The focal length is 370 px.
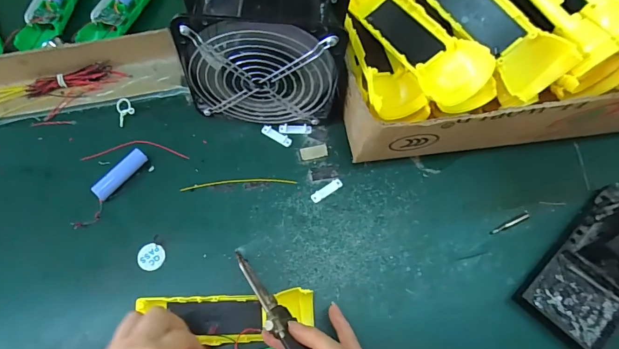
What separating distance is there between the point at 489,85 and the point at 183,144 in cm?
31.1

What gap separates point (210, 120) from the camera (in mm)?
430

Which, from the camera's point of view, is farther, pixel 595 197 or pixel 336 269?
pixel 595 197

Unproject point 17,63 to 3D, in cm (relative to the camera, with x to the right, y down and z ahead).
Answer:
(-34.6, -13.3, 40.4)

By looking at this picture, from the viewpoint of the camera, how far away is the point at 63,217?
36.3cm

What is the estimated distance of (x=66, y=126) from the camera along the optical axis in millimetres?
413

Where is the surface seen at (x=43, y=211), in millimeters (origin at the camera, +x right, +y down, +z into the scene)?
(-287, 39, 365)

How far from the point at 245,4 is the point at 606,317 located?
1.408 ft

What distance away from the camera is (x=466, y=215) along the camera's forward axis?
41.7 centimetres

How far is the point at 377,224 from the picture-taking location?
400 millimetres

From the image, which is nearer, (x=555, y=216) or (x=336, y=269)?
(x=336, y=269)

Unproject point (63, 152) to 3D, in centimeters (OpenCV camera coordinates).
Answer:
(-28.4, -2.6, 39.6)

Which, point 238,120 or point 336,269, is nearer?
point 336,269

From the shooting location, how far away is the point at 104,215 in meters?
0.37

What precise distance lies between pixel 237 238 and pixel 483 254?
249 mm

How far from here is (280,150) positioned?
42.5 centimetres

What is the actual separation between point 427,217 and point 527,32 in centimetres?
18.7

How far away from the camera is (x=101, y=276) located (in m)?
0.34

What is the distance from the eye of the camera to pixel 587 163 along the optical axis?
453mm

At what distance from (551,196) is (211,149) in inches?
14.73

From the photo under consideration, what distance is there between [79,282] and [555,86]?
49.1 cm
